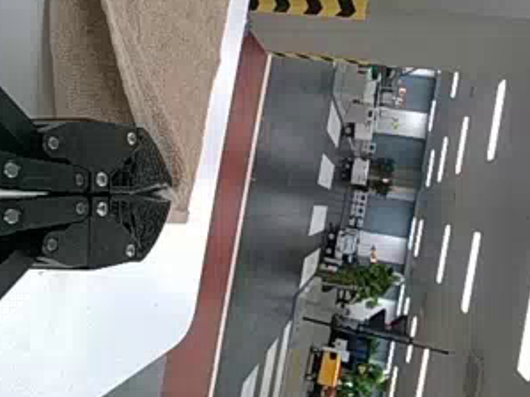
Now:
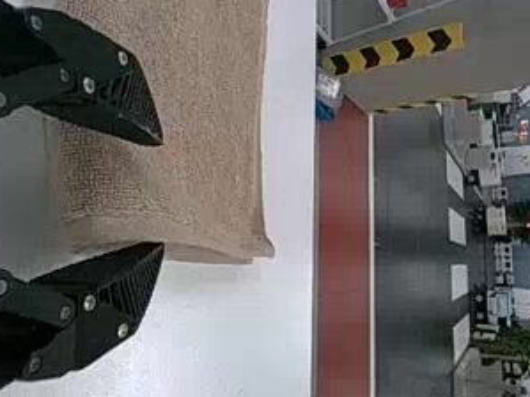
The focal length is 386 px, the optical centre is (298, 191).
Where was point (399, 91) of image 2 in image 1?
[301, 41]
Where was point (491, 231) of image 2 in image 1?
[354, 180]
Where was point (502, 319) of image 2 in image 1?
[345, 256]
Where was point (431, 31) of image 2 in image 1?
out of view
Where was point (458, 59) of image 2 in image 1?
[358, 29]
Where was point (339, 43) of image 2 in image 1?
out of view
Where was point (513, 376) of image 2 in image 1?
[343, 301]
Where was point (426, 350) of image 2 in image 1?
[279, 274]
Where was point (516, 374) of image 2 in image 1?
[346, 300]
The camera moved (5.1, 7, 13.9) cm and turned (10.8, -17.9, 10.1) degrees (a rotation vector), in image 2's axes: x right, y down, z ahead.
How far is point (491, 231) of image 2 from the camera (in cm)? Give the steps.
In image 1: (354, 180)
Lens distortion: small
With the camera's turn undone = (354, 180) rotated by (-10.8, 17.9, -10.1) degrees = (492, 234)
Parallax in y = 234 - 231 = 3 px, too small to triangulate
Depth: about 972.9 cm
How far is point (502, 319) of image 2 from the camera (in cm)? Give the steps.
In image 1: (345, 256)
Lens distortion: small
With the camera's turn undone = (345, 256) rotated by (-10.8, 17.9, -10.1) degrees = (503, 323)
Parallax in y = 323 - 319 = 4 px, too small to triangulate
Depth: about 823.3 cm
